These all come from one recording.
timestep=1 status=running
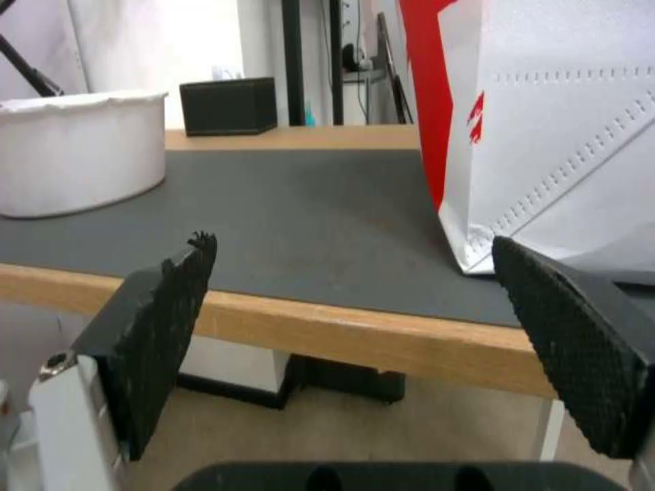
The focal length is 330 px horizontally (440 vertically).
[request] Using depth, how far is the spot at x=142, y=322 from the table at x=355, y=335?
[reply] 16.0 cm.
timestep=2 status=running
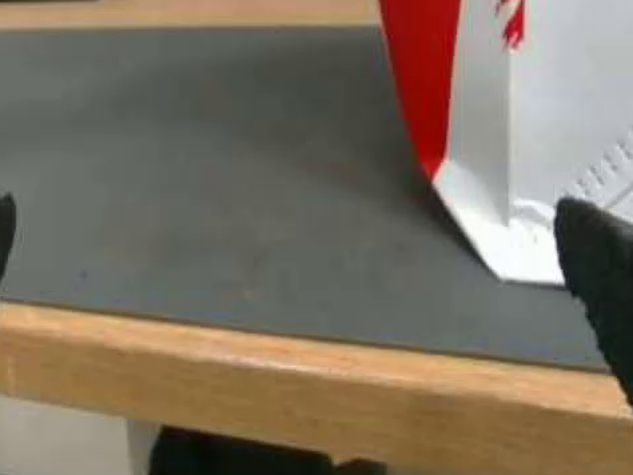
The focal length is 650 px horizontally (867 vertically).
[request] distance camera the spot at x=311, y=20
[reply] 62.7 cm.
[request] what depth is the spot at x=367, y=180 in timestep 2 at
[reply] 33.9 cm.
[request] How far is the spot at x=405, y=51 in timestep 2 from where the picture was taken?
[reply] 26.8 cm.
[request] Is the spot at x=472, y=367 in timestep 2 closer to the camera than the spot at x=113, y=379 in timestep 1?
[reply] No.
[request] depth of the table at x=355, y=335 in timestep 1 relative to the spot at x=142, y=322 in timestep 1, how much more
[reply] 14.3 cm.
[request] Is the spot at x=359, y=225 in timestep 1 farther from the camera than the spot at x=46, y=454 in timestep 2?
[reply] No.
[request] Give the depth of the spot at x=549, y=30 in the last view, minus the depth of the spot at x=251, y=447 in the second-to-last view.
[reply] -85.3 cm.
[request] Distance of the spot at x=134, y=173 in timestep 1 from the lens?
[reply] 43.1 cm.
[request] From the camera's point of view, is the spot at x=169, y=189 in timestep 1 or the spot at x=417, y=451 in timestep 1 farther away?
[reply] The spot at x=417, y=451 in timestep 1.
